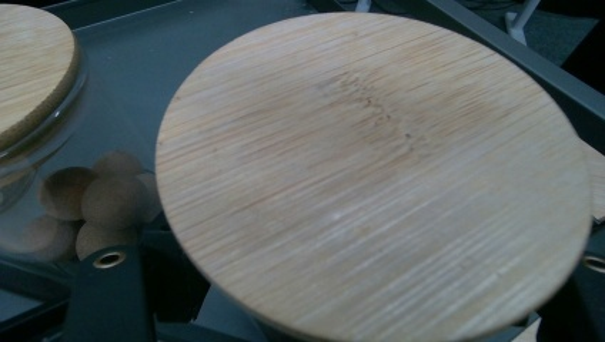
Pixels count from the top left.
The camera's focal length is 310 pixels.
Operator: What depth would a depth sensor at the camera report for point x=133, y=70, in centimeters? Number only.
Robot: 20.9
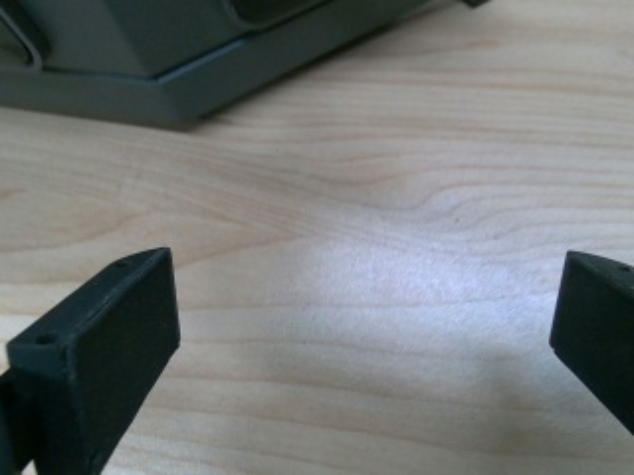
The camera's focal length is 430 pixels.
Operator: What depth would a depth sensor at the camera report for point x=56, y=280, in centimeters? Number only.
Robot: 14.0
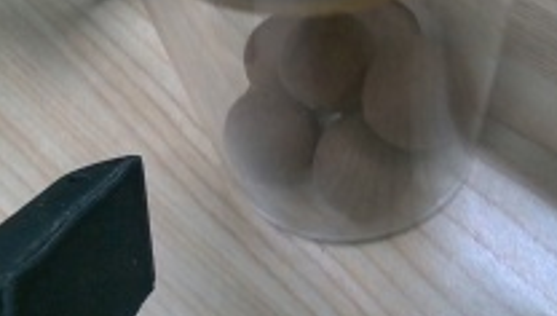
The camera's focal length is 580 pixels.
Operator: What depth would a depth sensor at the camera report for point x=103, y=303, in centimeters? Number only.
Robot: 7.9
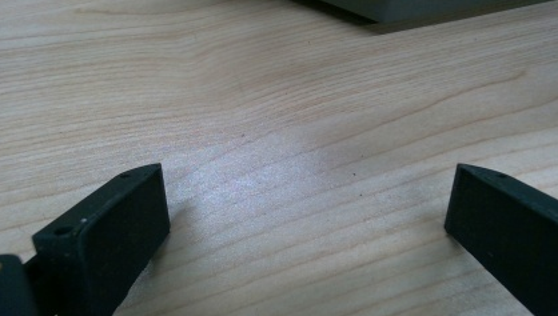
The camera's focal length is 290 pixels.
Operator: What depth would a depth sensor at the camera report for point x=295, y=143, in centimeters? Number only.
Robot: 11.1
